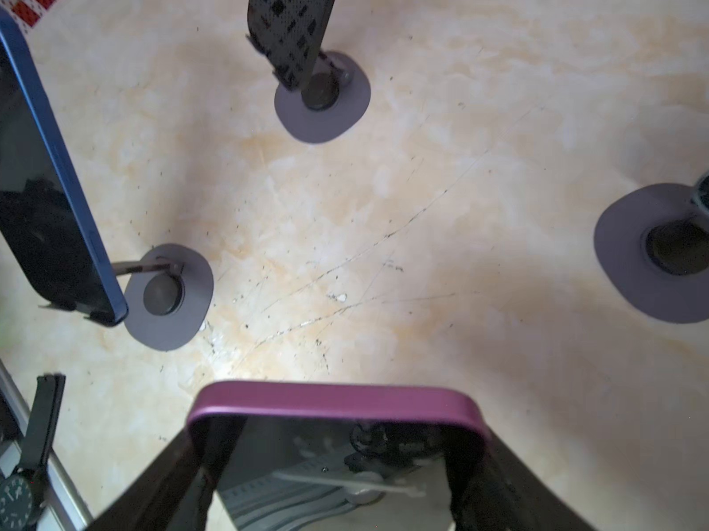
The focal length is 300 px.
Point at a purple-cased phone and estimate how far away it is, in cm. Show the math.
Position in the image: (264, 399)
Edge pixels: (193, 403), (481, 414)
Apparent size = sqrt((481 - 193)^2 + (414 - 403)^2) = 288 px
Physical size ≈ 6.6 cm
Distance = focal length * physical size / apparent size = 300 * 6.6 / 288 = 6.9 cm
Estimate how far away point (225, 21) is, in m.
0.307
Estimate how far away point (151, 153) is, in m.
0.290
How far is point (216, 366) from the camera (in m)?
0.235
